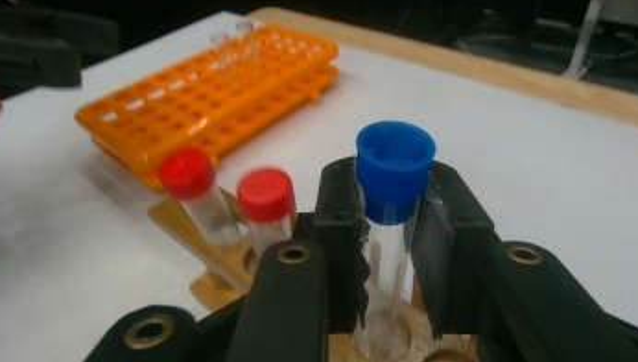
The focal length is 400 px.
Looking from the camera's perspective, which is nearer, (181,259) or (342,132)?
(181,259)

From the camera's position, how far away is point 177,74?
1.367 feet

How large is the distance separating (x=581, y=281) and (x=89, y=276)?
1.099ft

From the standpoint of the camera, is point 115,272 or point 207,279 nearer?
point 207,279

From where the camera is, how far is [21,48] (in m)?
0.229

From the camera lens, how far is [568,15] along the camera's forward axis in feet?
5.658

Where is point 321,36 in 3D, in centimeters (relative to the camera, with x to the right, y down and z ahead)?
(0.5, -22.3, 61.2)

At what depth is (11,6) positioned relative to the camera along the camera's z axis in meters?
0.264

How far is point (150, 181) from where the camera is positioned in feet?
1.096

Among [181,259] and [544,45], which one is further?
[544,45]

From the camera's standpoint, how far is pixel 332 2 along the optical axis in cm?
163.4

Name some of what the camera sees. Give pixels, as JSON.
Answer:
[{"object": "blue cap", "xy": [395, 218]}]

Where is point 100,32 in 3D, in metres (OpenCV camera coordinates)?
(-0.160, -0.109, 0.301)

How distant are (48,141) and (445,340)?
0.447 m

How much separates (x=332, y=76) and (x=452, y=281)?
0.389 m

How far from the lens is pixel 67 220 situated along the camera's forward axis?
1.116ft

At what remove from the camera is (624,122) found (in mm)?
356

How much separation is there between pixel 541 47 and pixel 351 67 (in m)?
1.654
